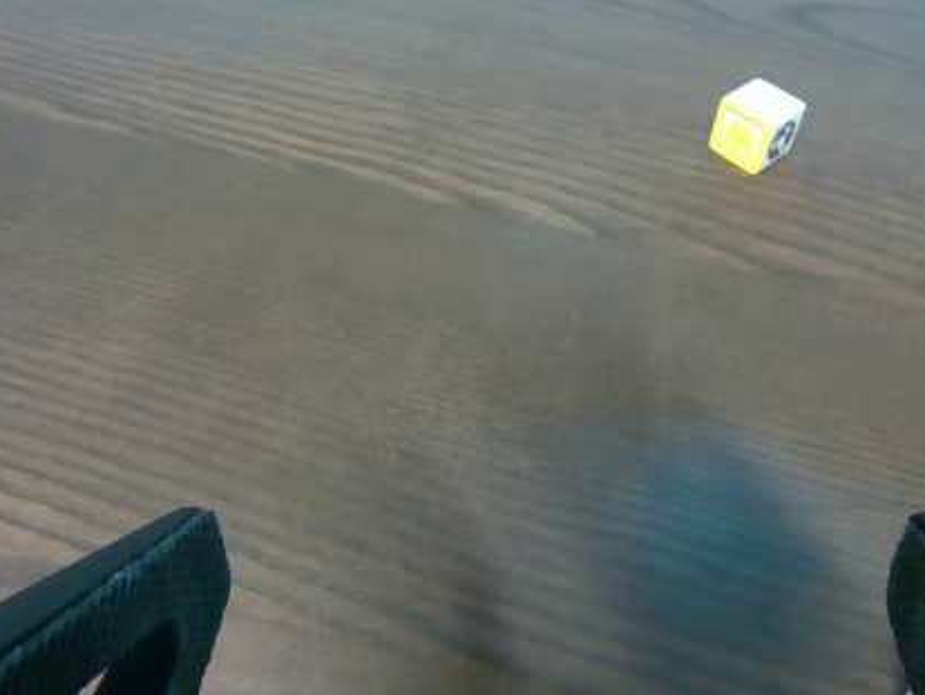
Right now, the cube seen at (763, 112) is 29.0 centimeters from the gripper tips.
